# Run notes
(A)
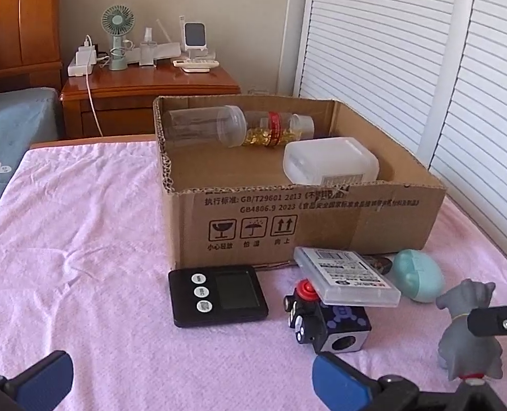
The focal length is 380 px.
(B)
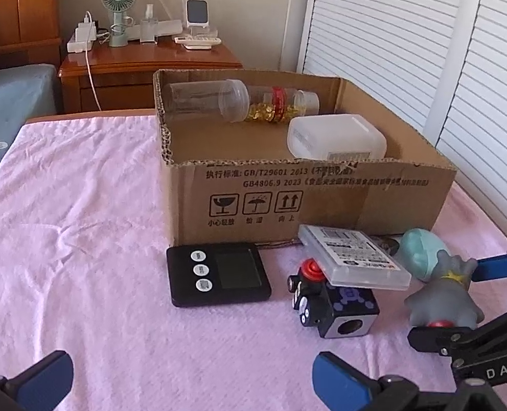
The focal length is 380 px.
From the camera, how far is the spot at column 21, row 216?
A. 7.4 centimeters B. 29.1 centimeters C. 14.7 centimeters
B
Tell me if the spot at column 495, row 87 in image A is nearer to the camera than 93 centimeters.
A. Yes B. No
A
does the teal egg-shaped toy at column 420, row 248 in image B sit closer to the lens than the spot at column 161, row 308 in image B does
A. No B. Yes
A
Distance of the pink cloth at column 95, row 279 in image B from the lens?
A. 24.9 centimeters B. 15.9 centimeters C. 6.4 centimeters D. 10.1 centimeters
A
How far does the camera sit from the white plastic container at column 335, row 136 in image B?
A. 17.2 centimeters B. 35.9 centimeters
B
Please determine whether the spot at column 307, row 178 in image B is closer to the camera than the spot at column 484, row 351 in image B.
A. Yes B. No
B
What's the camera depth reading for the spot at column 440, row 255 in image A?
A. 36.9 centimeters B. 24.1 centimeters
A
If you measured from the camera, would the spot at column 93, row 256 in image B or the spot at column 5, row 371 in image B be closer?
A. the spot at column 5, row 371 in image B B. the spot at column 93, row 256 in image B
A
